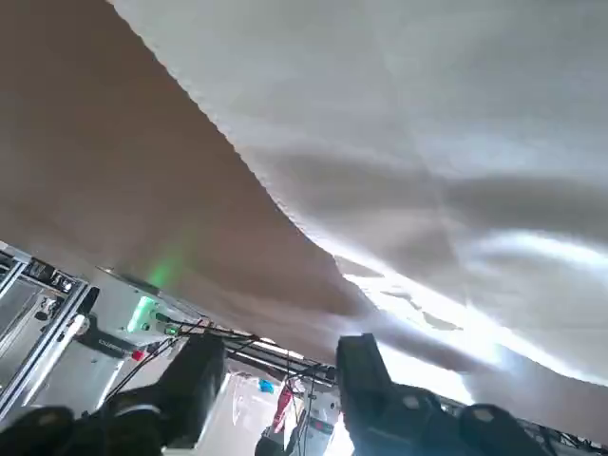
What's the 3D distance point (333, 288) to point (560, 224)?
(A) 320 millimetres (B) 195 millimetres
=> B
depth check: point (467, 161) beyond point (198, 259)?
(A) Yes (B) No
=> B
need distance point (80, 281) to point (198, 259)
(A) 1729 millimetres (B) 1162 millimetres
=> B
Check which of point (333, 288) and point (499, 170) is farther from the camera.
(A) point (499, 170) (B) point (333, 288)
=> B
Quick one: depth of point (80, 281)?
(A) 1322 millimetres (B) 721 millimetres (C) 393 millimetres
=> A
